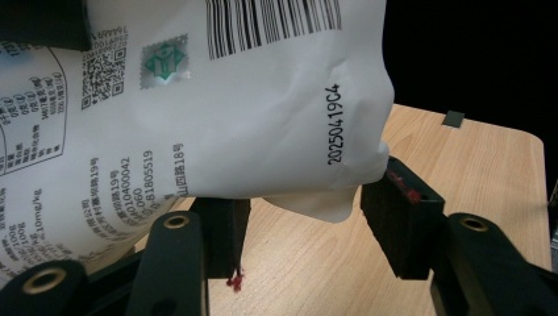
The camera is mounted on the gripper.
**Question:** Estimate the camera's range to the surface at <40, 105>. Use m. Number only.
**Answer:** 0.067

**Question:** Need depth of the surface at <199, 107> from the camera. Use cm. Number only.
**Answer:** 6.1

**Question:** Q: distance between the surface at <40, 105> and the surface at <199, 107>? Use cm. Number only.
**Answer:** 4.0

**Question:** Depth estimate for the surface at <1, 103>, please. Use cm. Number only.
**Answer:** 6.7

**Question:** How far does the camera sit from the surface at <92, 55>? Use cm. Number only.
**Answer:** 6.7

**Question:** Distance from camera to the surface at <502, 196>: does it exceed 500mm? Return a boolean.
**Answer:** False

